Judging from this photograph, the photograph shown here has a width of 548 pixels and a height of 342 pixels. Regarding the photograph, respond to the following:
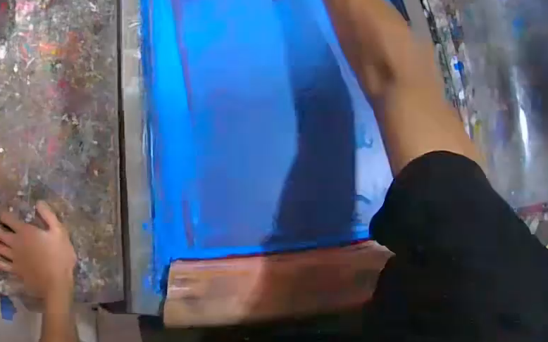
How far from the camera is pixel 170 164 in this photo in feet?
1.88

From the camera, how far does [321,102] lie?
58.7 centimetres

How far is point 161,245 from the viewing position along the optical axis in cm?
55.0

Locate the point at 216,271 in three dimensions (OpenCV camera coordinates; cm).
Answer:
(-6.5, 12.5, 52.7)

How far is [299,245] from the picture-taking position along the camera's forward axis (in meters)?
0.56

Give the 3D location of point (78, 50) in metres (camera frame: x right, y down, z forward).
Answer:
(-0.296, -0.181, 0.592)

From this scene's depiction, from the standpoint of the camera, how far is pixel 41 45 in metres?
0.59

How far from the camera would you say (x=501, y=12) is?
55.1 centimetres

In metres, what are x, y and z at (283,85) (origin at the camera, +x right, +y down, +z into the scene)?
(0.015, -0.116, 0.592)

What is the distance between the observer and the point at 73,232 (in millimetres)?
554

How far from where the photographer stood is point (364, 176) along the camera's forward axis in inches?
22.92

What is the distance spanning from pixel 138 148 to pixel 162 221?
10.3cm

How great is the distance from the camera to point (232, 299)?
1.608 feet
